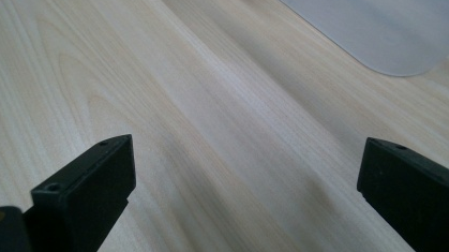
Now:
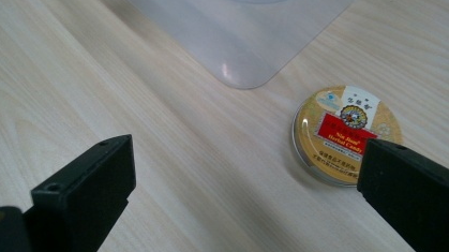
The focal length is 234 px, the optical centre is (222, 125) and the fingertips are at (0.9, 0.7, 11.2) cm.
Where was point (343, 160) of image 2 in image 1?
out of view
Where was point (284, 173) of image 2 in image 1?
out of view
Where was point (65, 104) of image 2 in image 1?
[150, 79]
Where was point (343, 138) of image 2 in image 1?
out of view
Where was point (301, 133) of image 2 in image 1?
out of view
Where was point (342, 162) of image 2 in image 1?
out of view
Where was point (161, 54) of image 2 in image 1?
[275, 25]
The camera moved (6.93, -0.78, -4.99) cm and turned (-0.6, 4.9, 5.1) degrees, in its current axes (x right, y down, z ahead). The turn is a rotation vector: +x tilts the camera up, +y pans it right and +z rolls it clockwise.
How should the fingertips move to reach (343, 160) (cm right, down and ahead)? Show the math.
Same point in image 1: out of view, so can't triangulate
Estimated depth ≈ 14.8 cm
Right of the camera = (x - centre x) · depth / focal length = (343 - 222) · 14.8 / 234 = 7.7 cm
Down from the camera = (y - centre y) · depth / focal length = (160 - 125) · 14.8 / 234 = 2.2 cm
Offset = (right, down, depth) - fingertips = (7.7, 2.2, 14.8) - (0.9, 0.7, 11.2) = (6.8, 1.5, 3.6) cm
Between the fingers? no
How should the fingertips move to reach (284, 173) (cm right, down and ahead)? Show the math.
Same point in image 1: out of view, so can't triangulate
Estimated depth ≈ 16.9 cm
Right of the camera = (x - centre x) · depth / focal length = (284 - 222) · 16.9 / 234 = 4.5 cm
Down from the camera = (y - centre y) · depth / focal length = (173 - 125) · 16.9 / 234 = 3.5 cm
Offset = (right, down, depth) - fingertips = (4.5, 3.5, 16.9) - (0.9, 0.7, 11.2) = (3.6, 2.8, 5.7) cm
Between the fingers? no
